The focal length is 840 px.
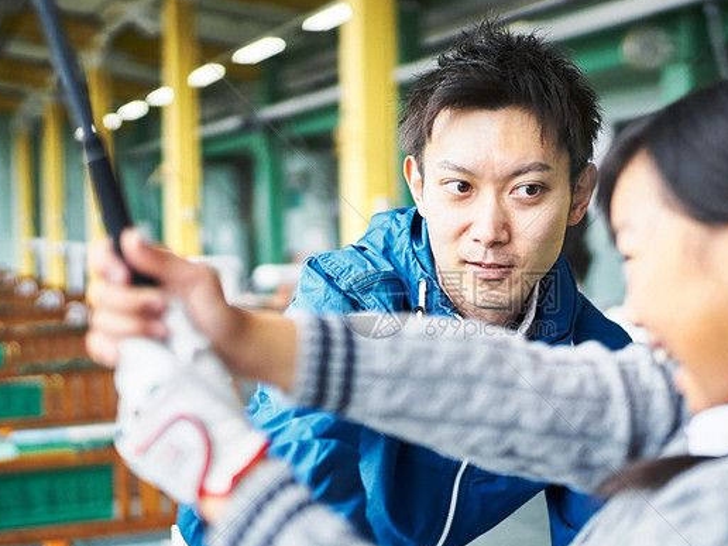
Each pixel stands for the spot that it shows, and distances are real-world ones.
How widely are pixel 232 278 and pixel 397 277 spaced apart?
683 cm

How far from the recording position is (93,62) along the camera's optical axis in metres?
1.24

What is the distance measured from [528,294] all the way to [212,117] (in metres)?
1.15

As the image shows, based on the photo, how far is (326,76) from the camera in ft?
13.1

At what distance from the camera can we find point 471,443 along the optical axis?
575 millimetres

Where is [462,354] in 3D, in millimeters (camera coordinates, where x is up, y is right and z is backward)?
(-55, 67, -562)

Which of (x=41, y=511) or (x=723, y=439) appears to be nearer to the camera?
(x=723, y=439)

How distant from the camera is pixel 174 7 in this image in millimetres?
1887

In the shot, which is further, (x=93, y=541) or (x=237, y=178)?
(x=237, y=178)

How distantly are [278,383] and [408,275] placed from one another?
35cm

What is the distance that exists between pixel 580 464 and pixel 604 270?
16.4 ft

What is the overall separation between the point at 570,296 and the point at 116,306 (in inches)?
23.6

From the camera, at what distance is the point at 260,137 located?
10674mm

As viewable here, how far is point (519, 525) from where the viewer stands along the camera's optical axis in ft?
9.01

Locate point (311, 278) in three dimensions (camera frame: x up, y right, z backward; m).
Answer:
(-0.01, -0.05, -0.84)

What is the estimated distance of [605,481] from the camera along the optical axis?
1.97 feet

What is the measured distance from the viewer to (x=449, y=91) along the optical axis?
2.74 ft

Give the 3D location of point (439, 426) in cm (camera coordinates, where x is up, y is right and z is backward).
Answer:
(-10, 5, -56)

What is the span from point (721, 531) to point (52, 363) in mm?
4533

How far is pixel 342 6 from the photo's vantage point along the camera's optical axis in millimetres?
2874

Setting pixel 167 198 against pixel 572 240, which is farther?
pixel 167 198

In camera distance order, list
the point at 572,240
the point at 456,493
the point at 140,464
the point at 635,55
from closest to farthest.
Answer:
the point at 140,464
the point at 456,493
the point at 572,240
the point at 635,55

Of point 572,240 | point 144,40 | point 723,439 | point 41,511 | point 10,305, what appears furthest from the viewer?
point 10,305
